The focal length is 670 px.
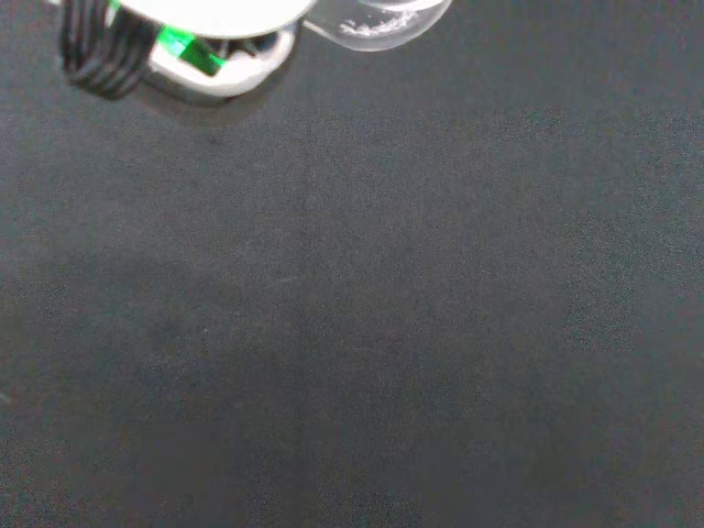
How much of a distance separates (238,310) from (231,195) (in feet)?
0.165

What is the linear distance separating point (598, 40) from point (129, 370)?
28.3cm

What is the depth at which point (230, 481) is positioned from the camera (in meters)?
0.228

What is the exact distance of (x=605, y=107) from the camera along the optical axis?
0.335m

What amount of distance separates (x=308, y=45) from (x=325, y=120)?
4.2 cm

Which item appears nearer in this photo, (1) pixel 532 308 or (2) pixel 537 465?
(2) pixel 537 465

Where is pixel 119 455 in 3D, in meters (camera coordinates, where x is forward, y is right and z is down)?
(0.225, -0.078, 0.064)

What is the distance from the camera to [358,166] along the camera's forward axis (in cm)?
29.1

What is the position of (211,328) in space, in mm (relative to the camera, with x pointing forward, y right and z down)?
(249, -53, 23)

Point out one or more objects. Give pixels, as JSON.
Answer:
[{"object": "weighing funnel", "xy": [378, 23]}]

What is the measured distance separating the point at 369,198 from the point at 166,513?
0.144 meters

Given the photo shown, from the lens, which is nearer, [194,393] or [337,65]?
[194,393]

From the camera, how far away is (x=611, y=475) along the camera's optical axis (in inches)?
10.12

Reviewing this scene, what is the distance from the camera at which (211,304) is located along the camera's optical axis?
252 millimetres

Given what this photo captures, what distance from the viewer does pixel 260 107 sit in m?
0.294

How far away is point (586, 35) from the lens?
353mm

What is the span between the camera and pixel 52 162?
0.264 metres
